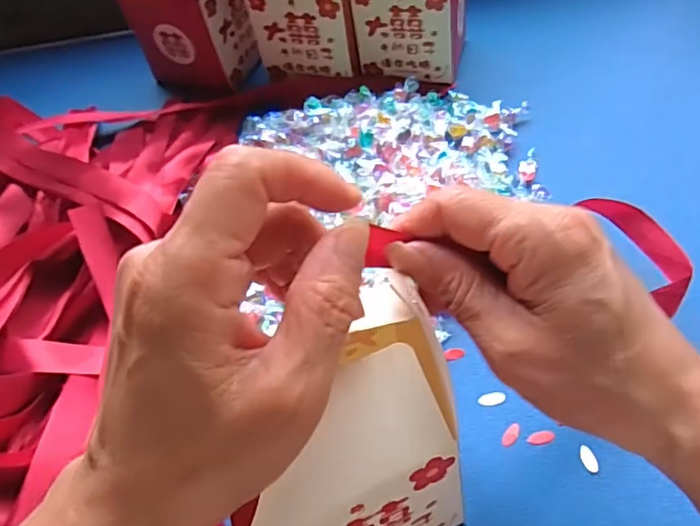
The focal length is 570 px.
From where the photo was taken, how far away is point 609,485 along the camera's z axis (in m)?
0.259

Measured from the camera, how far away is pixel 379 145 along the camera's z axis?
1.285 feet

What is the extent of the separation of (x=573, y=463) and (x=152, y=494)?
0.200 meters

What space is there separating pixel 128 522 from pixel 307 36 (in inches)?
15.57

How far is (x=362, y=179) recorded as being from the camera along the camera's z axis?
368mm

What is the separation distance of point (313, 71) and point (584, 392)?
1.310 ft

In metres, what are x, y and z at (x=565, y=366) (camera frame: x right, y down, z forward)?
(0.068, 0.032, 0.171)

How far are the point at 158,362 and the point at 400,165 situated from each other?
260 mm

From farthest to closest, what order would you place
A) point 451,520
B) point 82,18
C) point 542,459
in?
point 82,18
point 542,459
point 451,520

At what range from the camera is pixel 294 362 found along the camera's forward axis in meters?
0.156

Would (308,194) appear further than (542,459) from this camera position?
No

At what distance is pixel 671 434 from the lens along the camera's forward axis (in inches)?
6.54

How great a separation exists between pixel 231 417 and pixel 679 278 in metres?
0.246

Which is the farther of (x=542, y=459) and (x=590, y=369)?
(x=542, y=459)

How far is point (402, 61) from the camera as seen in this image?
0.475 metres

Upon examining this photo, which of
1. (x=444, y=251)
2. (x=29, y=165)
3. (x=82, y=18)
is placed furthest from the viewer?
(x=82, y=18)

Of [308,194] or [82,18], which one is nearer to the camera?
[308,194]

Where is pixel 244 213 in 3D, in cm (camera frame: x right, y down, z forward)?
(-2.7, -1.3, 15.7)

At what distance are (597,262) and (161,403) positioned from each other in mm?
131

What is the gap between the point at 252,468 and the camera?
16.2cm

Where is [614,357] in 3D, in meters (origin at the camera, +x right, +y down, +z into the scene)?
(0.081, 0.029, 0.165)

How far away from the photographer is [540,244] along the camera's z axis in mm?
171

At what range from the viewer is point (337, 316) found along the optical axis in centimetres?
16.3
